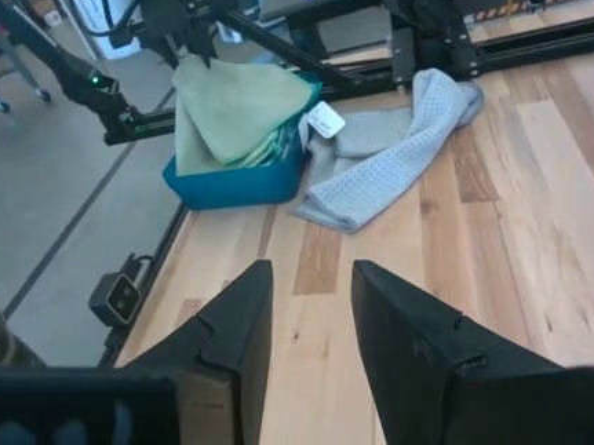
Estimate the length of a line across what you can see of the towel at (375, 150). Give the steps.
Actual span ≈ 27.0 cm
Opposite edges: (297, 215), (456, 83)
Span in pixels = √((456 - 297)² + (215 - 83)²) = 207 px
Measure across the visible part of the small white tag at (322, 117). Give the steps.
Actual span ≈ 4.6 cm
Opposite edges: (313, 108), (336, 131)
Span in pixels = √((336 - 313)² + (131 - 108)²) = 33 px
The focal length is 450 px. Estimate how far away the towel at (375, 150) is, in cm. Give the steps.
Distance = focal length · actual span / span in pixels = 450 · 27.0 / 207 = 58.7 cm
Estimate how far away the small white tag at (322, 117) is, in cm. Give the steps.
Distance = focal length · actual span / span in pixels = 450 · 4.6 / 33 = 62.7 cm
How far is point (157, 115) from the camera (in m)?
0.910
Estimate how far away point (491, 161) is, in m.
0.527
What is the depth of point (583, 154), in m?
0.489
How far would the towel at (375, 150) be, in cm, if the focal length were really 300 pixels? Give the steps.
Distance = focal length · actual span / span in pixels = 300 · 27.0 / 207 = 39.1 cm
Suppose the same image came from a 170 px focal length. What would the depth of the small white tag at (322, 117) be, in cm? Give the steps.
Distance = focal length · actual span / span in pixels = 170 · 4.6 / 33 = 23.7 cm
